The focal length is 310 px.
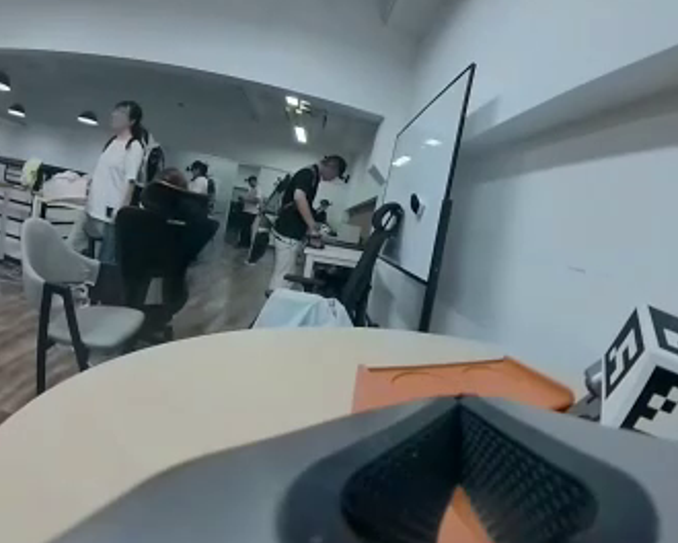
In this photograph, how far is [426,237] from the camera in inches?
46.67

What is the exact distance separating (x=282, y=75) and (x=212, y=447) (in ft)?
10.672

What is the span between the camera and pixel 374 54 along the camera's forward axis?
2812 mm

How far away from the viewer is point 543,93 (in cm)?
71.3

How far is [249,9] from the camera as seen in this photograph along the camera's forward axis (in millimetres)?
2677

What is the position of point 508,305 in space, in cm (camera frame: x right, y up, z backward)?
(62.1, -13.9, -103.6)

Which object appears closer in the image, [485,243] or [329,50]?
[485,243]

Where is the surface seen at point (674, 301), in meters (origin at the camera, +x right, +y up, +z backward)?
(0.689, -0.083, -0.400)

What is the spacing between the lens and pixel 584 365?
0.642 metres

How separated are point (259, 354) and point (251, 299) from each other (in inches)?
126.55

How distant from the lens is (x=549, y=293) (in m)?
0.818

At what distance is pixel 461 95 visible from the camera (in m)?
1.045

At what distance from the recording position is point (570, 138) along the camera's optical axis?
76.9cm

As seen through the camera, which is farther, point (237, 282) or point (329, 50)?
point (237, 282)

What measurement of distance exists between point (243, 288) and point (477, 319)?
3.277 metres

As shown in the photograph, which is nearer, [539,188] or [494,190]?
[539,188]

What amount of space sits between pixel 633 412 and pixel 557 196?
0.947 metres

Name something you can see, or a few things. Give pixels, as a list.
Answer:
- box [450, 387]
